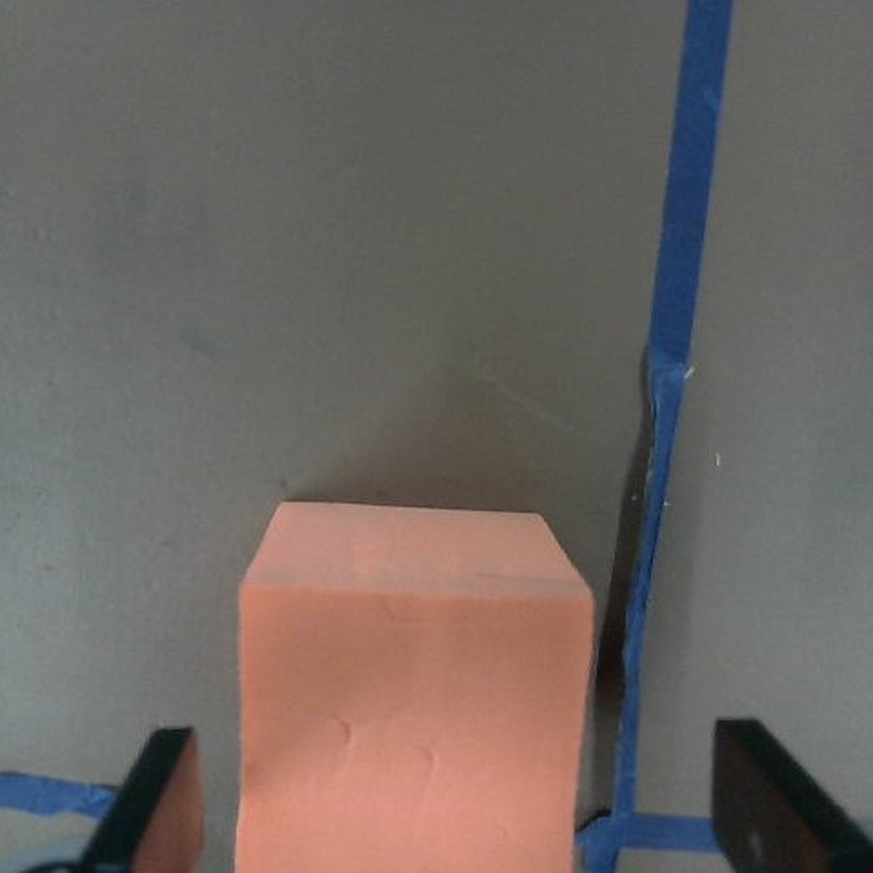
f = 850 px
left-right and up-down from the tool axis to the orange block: 7 mm to the left and 25 mm up
